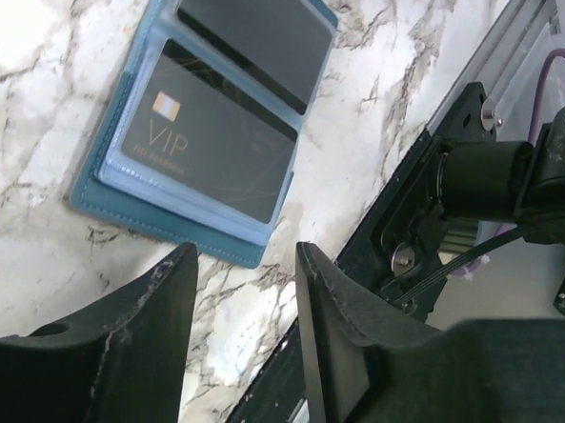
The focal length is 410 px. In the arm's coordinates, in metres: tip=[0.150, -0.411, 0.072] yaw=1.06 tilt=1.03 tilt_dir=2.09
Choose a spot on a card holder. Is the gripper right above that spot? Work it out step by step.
Card holder: at (184, 177)
Going straight down, the gripper lands at: (179, 237)
Gap right in the image: about -0.001 m
Gap up in the image: about 0.027 m
Image right, in the arm's axes = (cos(yaw), sin(yaw)) = (cos(1.06), sin(1.06)) = (0.489, 0.872)
Image up, in the arm's axes = (-sin(yaw), cos(yaw)) = (-0.872, 0.489)
Move = gap right * image right + gap up * image up = -0.001 * (0.489, 0.872) + 0.027 * (-0.872, 0.489) = (-0.024, 0.012) m
New position = tip + move = (0.150, -0.411) + (-0.024, 0.012) = (0.126, -0.399) m
Distance to move = sqrt((-0.024)^2 + 0.012^2) = 0.027 m
Lined up (within 0.02 m)? 0.027 >= 0.02, so no
